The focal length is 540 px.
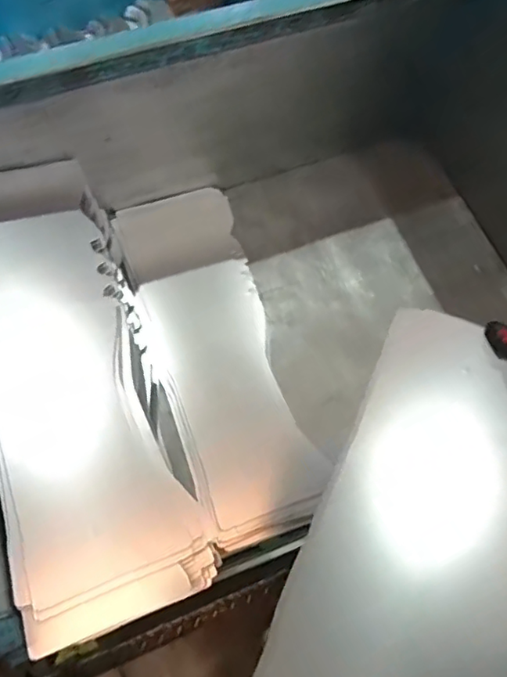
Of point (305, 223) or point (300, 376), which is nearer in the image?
point (300, 376)

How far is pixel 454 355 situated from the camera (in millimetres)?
557

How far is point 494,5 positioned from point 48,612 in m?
0.998

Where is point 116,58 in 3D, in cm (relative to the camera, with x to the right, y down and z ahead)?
(-17.4, -35.7, 67.8)

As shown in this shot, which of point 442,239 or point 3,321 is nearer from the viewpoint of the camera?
point 3,321

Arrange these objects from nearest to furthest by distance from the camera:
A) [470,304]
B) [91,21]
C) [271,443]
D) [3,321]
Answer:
1. [3,321]
2. [271,443]
3. [470,304]
4. [91,21]

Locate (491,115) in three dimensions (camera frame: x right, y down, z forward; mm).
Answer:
(397, -372, 901)

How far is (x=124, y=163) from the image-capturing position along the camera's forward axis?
35.76 inches

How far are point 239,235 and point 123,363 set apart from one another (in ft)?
1.252

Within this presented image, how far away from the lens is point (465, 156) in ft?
3.262

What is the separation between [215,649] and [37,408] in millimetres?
654

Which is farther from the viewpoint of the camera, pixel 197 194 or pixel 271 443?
pixel 197 194

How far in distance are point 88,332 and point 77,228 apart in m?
0.156

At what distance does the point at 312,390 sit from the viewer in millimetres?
909

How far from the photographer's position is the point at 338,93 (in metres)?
1.059

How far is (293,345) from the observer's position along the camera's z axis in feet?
3.088

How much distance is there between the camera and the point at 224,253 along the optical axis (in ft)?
3.259

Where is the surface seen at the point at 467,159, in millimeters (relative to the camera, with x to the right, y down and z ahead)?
(393, -330, 996)

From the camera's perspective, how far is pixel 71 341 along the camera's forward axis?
2.435 feet

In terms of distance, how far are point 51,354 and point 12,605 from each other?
11.79 inches

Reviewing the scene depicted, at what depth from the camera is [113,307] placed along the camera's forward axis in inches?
29.94

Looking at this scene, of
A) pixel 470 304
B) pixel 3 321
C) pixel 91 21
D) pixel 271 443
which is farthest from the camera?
pixel 91 21

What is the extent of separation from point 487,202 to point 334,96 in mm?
359
